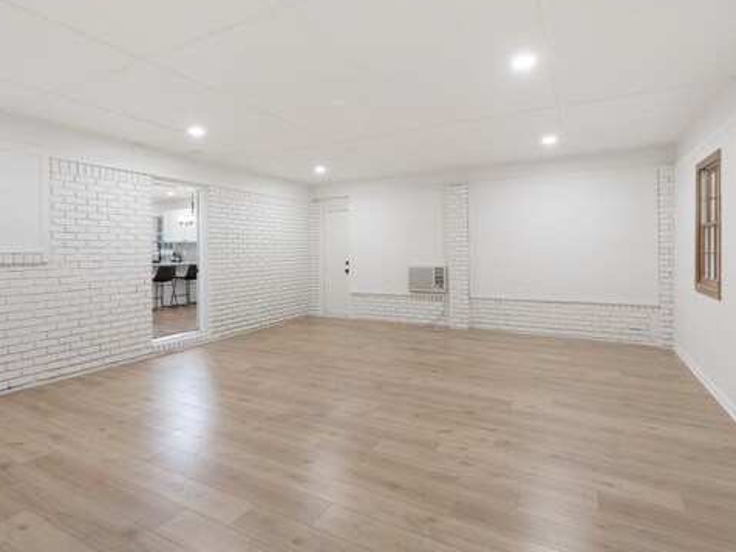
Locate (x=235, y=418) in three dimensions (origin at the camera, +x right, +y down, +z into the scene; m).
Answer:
(-1.03, 1.11, 3.38)

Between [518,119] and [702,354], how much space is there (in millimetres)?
2903

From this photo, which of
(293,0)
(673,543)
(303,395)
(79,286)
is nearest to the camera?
(673,543)

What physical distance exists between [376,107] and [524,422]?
3.00 meters

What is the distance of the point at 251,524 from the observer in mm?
2025

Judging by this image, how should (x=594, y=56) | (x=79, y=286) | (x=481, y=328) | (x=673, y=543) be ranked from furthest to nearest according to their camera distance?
(x=481, y=328) > (x=79, y=286) > (x=594, y=56) > (x=673, y=543)

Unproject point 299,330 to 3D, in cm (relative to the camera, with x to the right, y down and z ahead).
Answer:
(-114, 91, 724)

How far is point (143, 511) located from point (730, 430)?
12.4 ft

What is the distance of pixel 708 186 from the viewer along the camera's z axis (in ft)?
14.7

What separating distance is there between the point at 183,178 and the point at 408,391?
421 centimetres

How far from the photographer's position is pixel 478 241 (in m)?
7.17

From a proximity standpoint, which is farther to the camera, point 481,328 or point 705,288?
point 481,328

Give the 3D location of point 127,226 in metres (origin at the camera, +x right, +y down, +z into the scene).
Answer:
(-2.84, -0.57, 5.16)

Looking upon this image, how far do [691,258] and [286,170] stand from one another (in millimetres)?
5536

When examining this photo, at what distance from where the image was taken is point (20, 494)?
2288mm

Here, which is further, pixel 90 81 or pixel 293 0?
pixel 90 81

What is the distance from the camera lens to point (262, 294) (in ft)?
24.6

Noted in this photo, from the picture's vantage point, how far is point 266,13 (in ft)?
8.24

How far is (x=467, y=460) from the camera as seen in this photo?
2.69m

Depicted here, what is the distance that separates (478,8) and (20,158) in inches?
169

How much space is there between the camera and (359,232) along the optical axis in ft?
27.1

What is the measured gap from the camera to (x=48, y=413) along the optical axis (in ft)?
11.5

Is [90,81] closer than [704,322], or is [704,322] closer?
[90,81]
